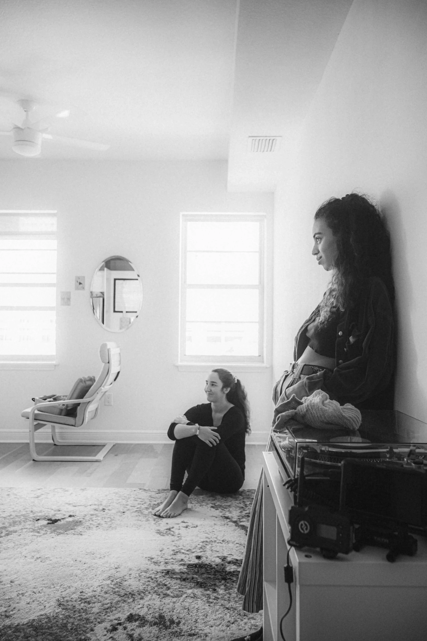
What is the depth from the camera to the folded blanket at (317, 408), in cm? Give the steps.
Edges: (276, 416), (361, 415)
True size parallel to the image plane ≈ 23.2 cm
Size in the image = √((361 − 276)² + (416 − 415)²) = 85 px
Focal length ≈ 450 px
Depth = focal length × true size ÷ size in the image = 450 × 23.2 ÷ 85 = 122.8 cm
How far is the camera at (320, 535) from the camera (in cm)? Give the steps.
Edges: (289, 531), (352, 531)
True size parallel to the image plane ≈ 10.3 cm
Size in the image = 352 − 289 = 63 px
Depth = focal length × true size ÷ size in the image = 450 × 10.3 ÷ 63 = 73.6 cm
